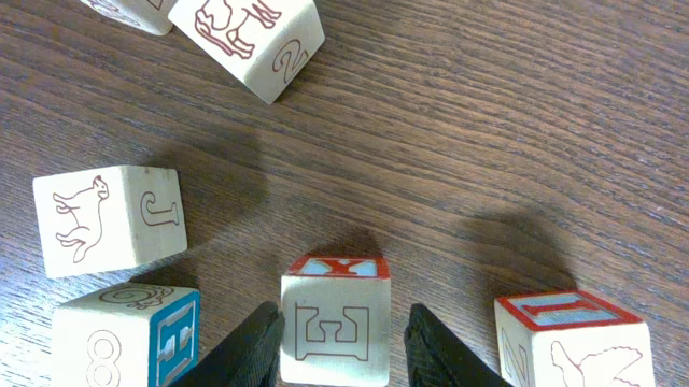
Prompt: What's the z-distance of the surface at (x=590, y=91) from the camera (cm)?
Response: ~11.8cm.

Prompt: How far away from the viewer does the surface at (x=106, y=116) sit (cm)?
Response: ~13.3cm.

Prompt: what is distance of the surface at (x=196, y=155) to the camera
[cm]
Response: ~13.0cm.

